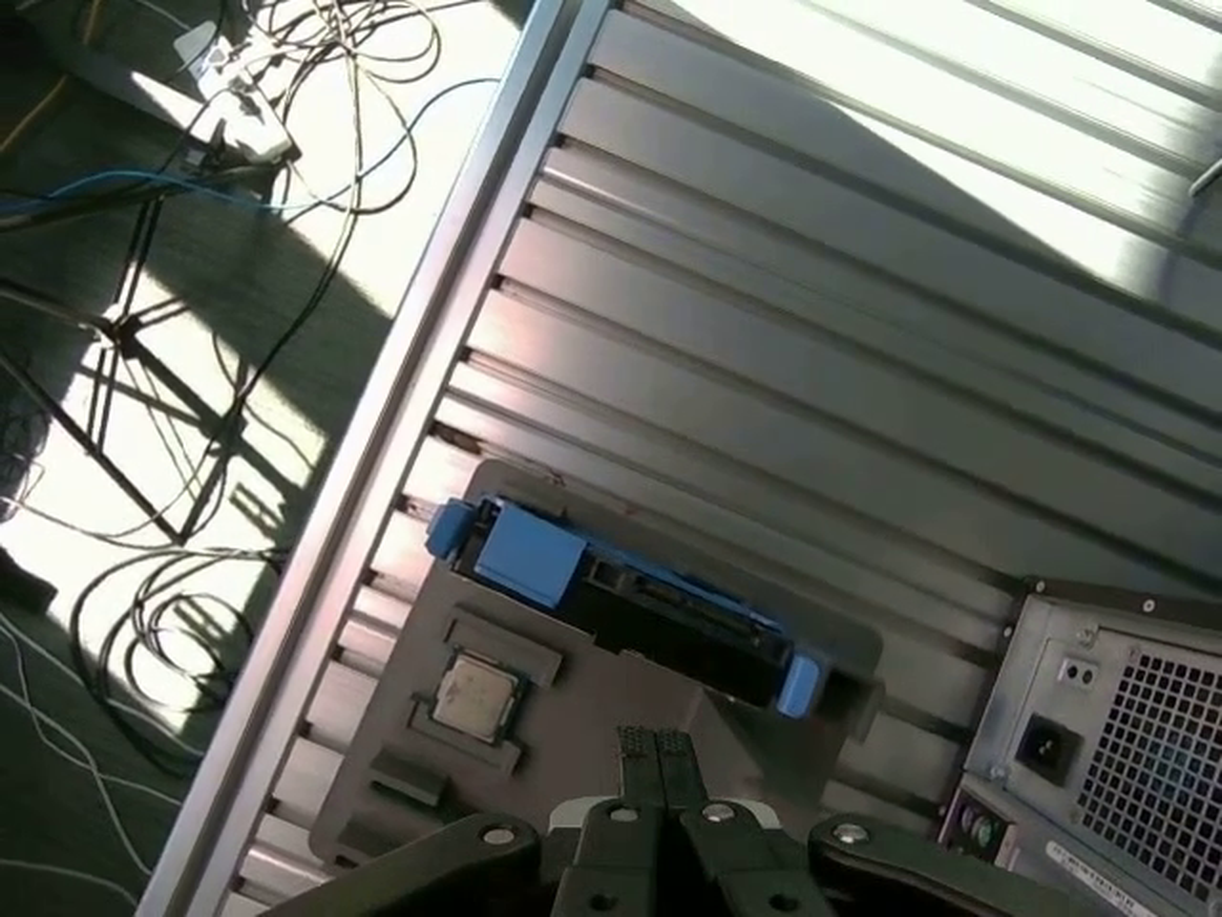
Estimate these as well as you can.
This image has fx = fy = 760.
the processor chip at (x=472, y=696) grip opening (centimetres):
3
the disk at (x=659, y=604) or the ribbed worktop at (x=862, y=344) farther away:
ribbed worktop
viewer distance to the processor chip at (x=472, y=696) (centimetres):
35
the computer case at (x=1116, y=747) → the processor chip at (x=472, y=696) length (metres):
0.27
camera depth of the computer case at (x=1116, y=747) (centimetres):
30
